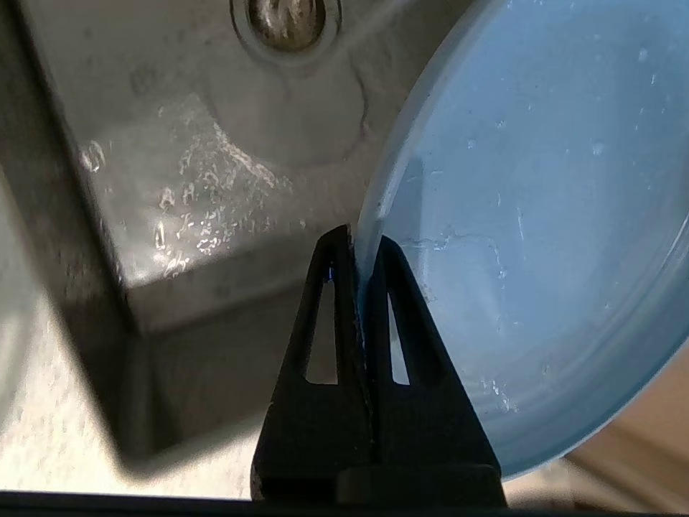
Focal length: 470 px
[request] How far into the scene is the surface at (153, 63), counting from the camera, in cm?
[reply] 40.3 centimeters
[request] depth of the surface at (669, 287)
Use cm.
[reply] 22.7 centimeters
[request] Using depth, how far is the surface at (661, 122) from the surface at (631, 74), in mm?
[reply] 33 millimeters
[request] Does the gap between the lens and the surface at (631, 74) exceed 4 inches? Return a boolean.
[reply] True
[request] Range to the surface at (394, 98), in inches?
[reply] 19.8 inches
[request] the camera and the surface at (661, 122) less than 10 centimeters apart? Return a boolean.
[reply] False
